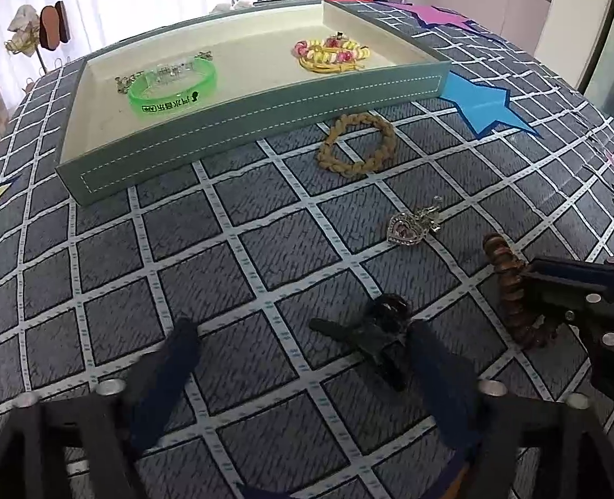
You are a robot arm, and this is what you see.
Question: How far is the heart pendant seen at (412, 226) from me, looking through this camera? Tell me briefly.
Answer: Roughly 15.3 centimeters.

Question: Compute the depth of the green tray seen at (246, 126) in camera coordinates. Tell me briefly.
Answer: 17.7 centimeters.

Question: which one is more distant pixel (504, 212) or pixel (319, 25)
Answer in a sentence.
Answer: I'd go with pixel (319, 25).

Question: depth from camera for pixel (129, 355)
Answer in a sentence.
Answer: The depth is 11.6 centimeters.

